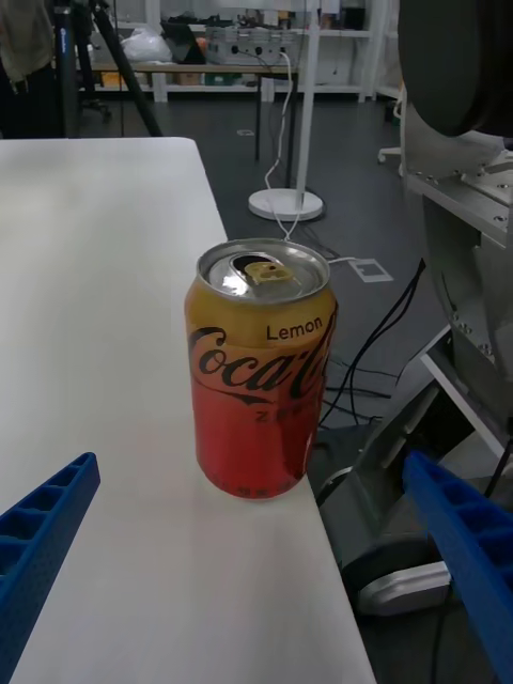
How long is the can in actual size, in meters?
around 0.128 metres
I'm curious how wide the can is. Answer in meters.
around 0.057 metres
